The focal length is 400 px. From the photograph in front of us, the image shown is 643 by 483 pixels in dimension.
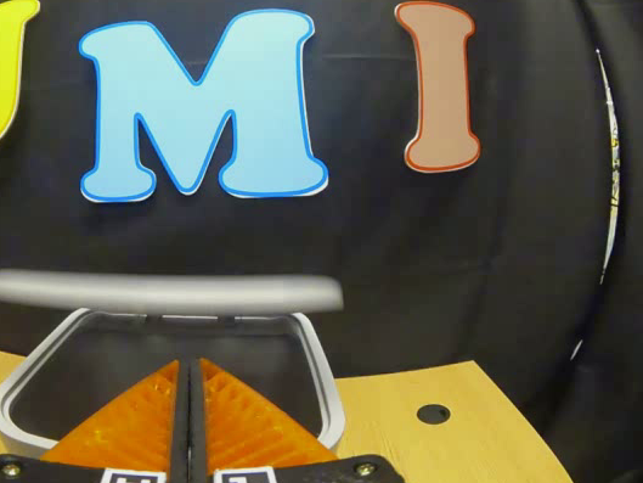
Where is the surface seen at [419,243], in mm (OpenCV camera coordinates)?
(165, 8, 632)

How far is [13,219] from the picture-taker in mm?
474

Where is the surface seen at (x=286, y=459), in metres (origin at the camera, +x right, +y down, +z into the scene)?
(-0.004, 0.066, 0.089)

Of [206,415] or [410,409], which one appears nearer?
[206,415]

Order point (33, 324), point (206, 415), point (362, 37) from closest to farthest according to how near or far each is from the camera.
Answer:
point (206, 415), point (362, 37), point (33, 324)

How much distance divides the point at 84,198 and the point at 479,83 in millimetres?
665

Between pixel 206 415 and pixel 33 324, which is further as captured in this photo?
pixel 33 324

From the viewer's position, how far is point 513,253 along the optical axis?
65.0 centimetres

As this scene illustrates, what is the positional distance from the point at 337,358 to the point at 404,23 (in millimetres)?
623

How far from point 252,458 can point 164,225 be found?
488 mm

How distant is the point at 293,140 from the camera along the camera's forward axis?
50.5 cm

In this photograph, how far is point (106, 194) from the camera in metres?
0.480

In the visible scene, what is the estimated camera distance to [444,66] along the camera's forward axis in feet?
1.749

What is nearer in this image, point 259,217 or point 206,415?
point 206,415

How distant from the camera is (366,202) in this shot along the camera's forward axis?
1.907 feet

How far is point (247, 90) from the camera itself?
474mm

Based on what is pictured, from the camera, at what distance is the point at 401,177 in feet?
1.913

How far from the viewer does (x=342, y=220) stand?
581mm

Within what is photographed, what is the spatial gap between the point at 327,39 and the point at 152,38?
0.821 feet

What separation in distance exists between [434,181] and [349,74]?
0.750 ft

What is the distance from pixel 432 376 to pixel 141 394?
0.677 metres

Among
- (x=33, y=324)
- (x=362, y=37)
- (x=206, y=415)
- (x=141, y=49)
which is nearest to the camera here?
(x=206, y=415)

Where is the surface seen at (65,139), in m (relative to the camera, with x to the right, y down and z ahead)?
(-0.366, -0.168, 0.454)
